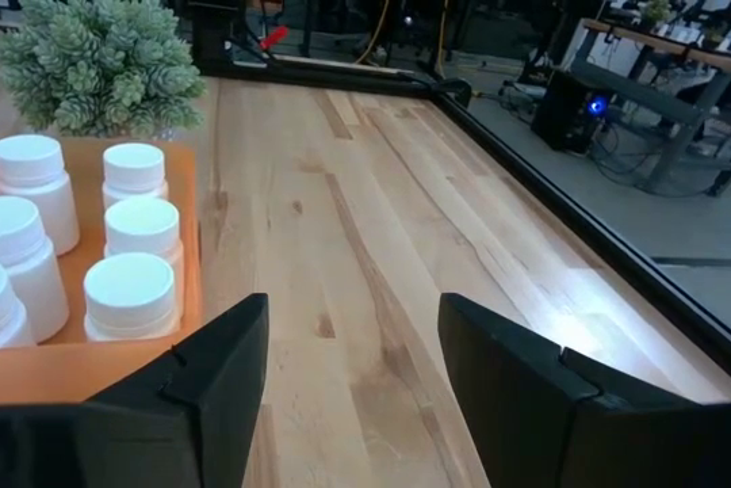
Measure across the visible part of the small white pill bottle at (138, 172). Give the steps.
True span ≈ 3.1 cm
Edge pixels: (105, 177), (164, 169)
Span in the image = √((164 − 105)² + (177 − 169)²) = 60 px
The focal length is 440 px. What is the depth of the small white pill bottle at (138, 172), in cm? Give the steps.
Distance from the camera = focal length × true span / span in the image = 440 × 3.1 / 60 = 22.7 cm
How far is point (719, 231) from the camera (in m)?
2.572
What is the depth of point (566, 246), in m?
0.415
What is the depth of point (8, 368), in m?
0.157
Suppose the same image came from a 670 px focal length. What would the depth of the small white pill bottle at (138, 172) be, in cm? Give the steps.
Distance from the camera = focal length × true span / span in the image = 670 × 3.1 / 60 = 34.6 cm
